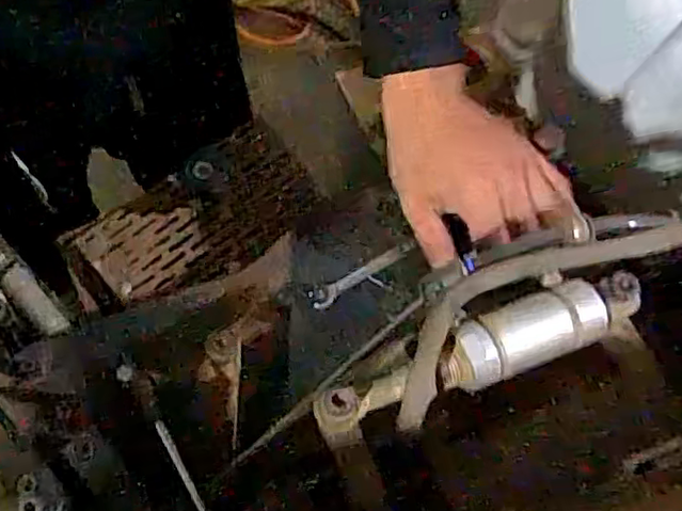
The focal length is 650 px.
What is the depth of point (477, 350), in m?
0.338
